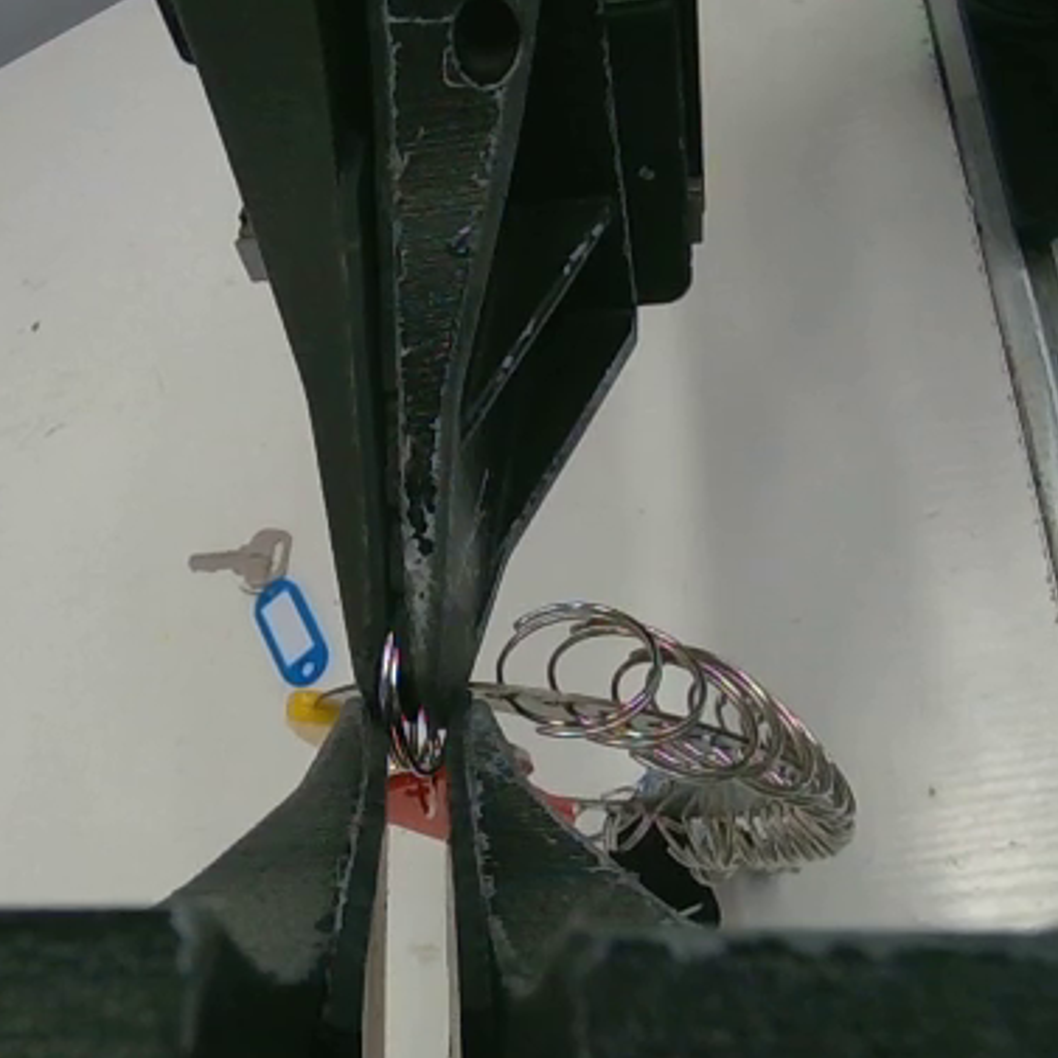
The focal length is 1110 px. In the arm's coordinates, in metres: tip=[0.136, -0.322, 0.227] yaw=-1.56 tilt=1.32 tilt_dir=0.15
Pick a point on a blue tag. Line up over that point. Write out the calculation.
Blue tag: pixel (282, 615)
Where the gripper would land: (431, 725)
Error right in the picture ≈ -0.178 m
Error up in the picture ≈ 0.119 m
Picture right, in the arm's axes = (cos(yaw), sin(yaw)) = (cos(-1.56), sin(-1.56)) = (0.011, -1.000)
Picture up, in the arm's axes = (-sin(yaw), cos(yaw)) = (1.000, 0.011)
Move = error right × picture right + error up × picture up = -0.178 × (0.011, -1.000) + 0.119 × (1.000, 0.011) = (0.117, 0.179) m
New position = tip + move = (0.136, -0.322) + (0.117, 0.179) = (0.253, -0.143) m
Length of the move = √(0.117² + 0.179²) = 0.214 m
Lined up before the move (within 0.02 m)? 0.214 ≥ 0.02, so no
